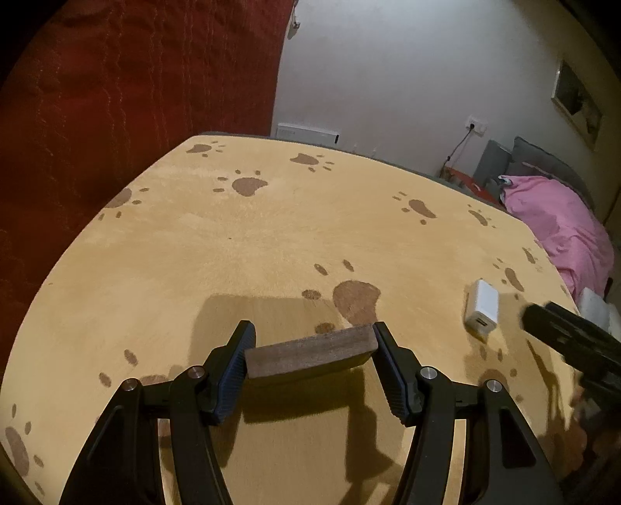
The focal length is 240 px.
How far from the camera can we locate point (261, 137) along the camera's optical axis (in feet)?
1.213

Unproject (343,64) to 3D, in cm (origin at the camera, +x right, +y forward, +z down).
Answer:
(19.1, 106.6, -119.9)

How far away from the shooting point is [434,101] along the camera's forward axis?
3.760 feet

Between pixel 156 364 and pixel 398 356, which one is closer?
pixel 398 356

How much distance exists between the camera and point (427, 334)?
0.159 m

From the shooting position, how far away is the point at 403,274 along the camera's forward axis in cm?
19.7

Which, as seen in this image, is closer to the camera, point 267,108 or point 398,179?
point 398,179

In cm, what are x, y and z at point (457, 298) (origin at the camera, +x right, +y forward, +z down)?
(13.4, 19.0, 3.2)

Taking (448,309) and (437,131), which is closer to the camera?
(448,309)

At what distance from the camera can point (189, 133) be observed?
0.375 metres

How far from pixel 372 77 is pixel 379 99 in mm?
157

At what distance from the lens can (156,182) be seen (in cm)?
23.3

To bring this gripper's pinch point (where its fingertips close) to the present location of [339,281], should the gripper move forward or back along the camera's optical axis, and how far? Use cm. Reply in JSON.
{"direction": "forward", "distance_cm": 4.9}

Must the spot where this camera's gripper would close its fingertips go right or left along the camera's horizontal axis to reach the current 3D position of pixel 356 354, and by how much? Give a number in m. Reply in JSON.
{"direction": "right", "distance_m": 0.019}

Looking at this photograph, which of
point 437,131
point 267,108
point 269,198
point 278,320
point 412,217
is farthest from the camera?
point 437,131

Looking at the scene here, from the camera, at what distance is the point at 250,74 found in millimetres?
632

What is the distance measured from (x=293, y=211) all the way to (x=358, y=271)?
8.8 cm

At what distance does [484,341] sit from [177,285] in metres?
0.250

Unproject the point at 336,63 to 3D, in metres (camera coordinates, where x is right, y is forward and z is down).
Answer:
(0.151, 1.065, -1.203)

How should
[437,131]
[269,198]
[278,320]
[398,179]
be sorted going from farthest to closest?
[437,131], [398,179], [269,198], [278,320]

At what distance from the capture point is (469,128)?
1218 millimetres

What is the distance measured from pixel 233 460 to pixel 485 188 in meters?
1.858

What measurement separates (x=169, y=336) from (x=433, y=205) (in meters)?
0.346

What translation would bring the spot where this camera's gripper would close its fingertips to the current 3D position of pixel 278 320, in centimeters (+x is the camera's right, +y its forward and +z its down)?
(-2.1, 1.7, 0.1)

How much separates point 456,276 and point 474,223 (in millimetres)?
159

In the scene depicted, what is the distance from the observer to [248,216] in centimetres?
21.3

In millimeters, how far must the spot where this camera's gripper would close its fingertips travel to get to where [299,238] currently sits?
94
